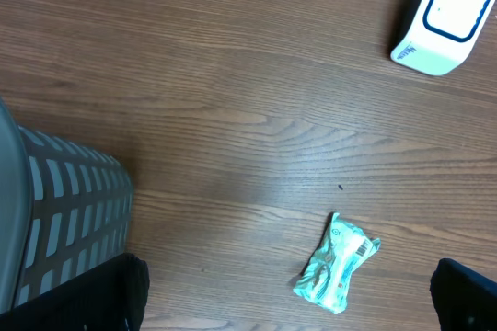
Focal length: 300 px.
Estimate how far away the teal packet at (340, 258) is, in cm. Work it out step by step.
Physical size ≈ 11.3 cm
Edges: (316, 304), (358, 227)
Apparent size = √((358 − 316)² + (304 − 227)²) = 88 px
Depth = focal length × physical size ÷ apparent size = 300 × 11.3 ÷ 88 = 38.5 cm
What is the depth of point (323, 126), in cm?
42.2
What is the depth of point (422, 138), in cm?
44.2
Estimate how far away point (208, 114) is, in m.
0.401
